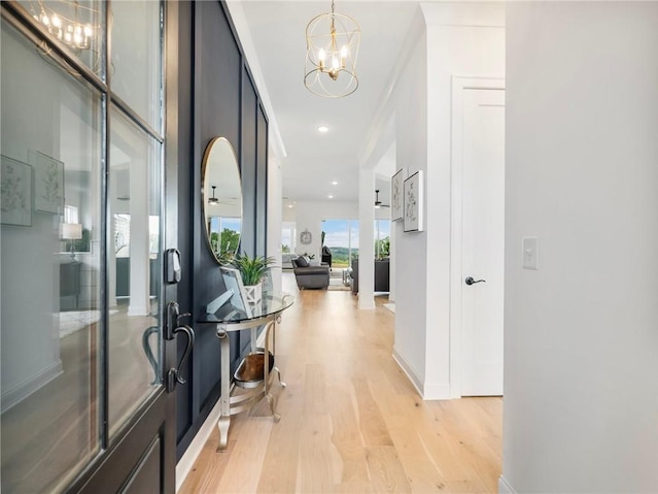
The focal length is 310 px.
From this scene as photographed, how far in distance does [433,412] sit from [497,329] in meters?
0.81

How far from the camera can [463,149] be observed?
235cm

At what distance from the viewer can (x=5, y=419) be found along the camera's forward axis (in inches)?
20.1

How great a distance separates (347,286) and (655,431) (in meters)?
8.13

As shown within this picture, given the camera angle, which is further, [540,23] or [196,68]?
[196,68]

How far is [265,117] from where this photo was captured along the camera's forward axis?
3.82m

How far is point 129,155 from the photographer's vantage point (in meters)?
0.86

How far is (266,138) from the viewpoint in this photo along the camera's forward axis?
397cm

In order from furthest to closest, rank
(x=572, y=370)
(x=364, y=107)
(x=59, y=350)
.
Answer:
(x=364, y=107) > (x=572, y=370) > (x=59, y=350)

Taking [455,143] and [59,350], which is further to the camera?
[455,143]

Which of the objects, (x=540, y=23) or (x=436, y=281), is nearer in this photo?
(x=540, y=23)

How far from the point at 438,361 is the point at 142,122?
2.33 m

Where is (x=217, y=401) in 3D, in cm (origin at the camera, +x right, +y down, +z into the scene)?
(-75, 104, 208)

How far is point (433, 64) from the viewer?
2337 millimetres

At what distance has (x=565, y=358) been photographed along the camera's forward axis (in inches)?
40.5

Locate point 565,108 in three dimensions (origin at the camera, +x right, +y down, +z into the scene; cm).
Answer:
(79, -46, 103)

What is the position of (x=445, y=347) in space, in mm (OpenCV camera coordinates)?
(879, 755, 2332)

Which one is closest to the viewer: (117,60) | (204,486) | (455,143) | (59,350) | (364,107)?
(59,350)

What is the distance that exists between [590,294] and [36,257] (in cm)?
140

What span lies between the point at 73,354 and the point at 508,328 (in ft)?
4.98

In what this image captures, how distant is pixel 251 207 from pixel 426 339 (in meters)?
2.10

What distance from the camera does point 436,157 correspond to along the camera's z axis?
2.33 meters

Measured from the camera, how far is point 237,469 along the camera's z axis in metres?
1.58
